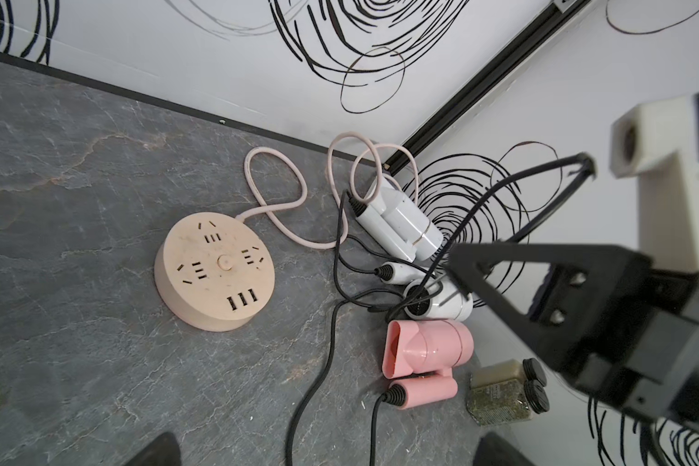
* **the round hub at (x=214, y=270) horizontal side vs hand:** left
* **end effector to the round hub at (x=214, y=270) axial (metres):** 0.191
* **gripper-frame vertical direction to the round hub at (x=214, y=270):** down
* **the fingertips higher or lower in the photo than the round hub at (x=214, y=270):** lower
